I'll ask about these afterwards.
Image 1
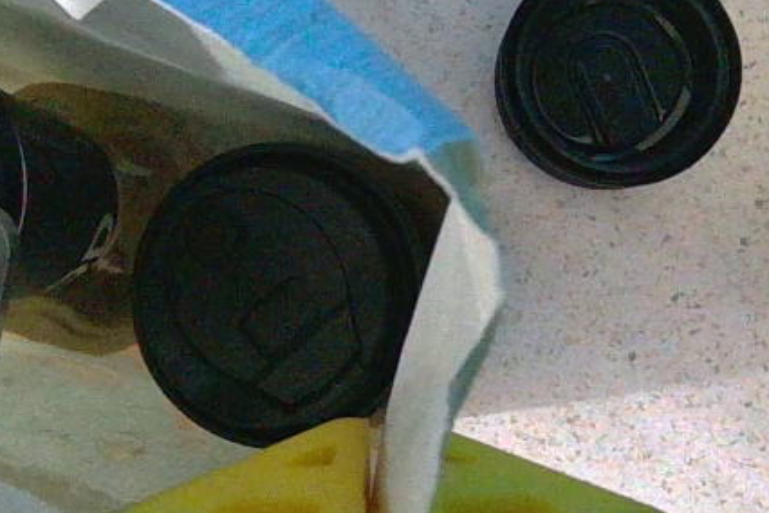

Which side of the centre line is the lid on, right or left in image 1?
Right.

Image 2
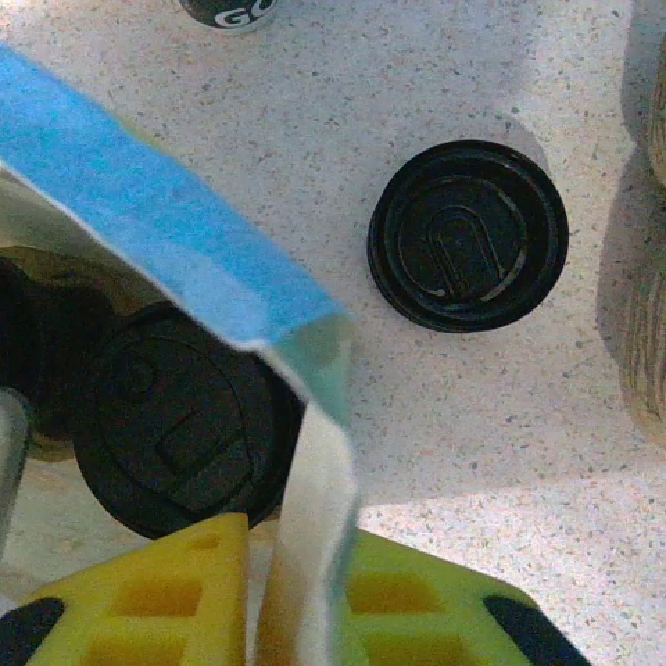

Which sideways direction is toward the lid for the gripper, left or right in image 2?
Right.

